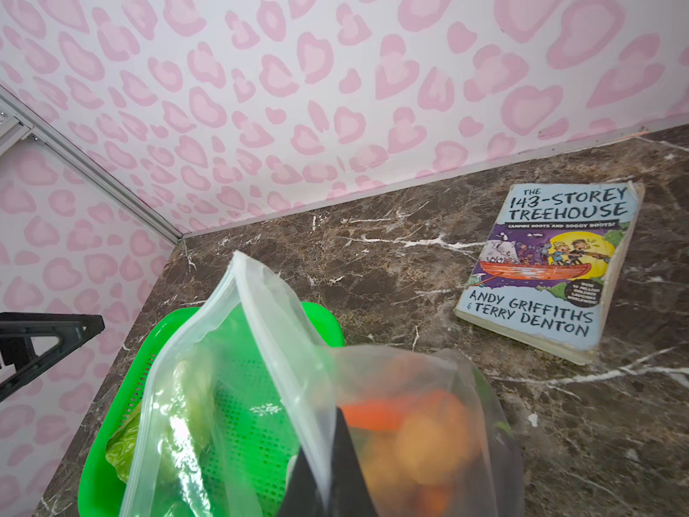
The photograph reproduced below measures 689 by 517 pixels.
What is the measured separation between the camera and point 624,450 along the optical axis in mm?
264

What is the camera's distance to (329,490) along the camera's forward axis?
0.066 metres

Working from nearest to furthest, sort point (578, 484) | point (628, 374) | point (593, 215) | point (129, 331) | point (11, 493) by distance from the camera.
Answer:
1. point (578, 484)
2. point (628, 374)
3. point (593, 215)
4. point (11, 493)
5. point (129, 331)

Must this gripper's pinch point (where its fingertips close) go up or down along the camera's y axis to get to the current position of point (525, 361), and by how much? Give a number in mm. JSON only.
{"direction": "down", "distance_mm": 53}

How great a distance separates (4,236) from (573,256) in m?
0.976

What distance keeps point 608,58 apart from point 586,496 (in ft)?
1.495

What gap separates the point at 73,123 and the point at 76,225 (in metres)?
0.217

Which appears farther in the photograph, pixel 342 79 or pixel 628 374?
pixel 342 79

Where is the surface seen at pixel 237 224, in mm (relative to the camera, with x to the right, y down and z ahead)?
(-279, -81, 732)

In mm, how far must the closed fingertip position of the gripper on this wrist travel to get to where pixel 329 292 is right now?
392

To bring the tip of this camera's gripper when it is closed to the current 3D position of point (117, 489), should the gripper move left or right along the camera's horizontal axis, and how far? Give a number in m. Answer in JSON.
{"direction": "left", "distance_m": 0.289}

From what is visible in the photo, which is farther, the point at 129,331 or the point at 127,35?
the point at 129,331

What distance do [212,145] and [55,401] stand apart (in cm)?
63.0

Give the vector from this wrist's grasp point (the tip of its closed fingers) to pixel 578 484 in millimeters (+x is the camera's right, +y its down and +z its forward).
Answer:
(208, 131, 169)

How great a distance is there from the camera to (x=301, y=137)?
0.540 m

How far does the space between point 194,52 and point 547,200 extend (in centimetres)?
55.6

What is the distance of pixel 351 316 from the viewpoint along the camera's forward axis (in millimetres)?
443

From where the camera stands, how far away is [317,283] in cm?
50.8

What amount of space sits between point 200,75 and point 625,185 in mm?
611

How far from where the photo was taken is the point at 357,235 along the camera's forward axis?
0.527 meters

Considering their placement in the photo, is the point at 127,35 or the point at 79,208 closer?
the point at 127,35

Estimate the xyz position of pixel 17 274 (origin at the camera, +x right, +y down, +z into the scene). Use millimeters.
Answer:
(-687, 31, 562)

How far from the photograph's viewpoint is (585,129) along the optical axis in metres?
0.450

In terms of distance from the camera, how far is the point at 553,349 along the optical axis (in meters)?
0.305

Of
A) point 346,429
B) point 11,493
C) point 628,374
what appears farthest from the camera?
point 11,493

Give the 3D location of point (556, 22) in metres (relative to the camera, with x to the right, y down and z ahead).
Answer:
(0.250, -0.262, 0.363)

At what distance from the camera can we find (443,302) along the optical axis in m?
0.396
